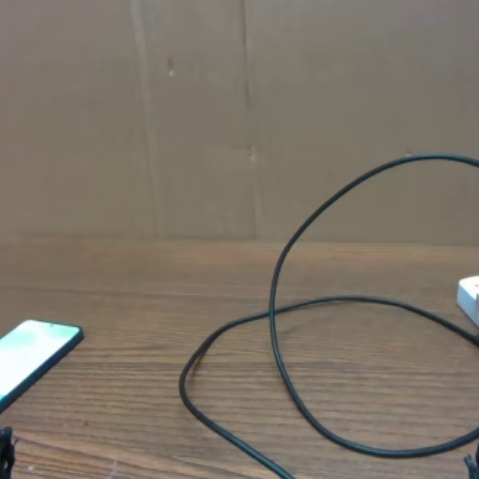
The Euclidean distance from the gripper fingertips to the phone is 391 mm.
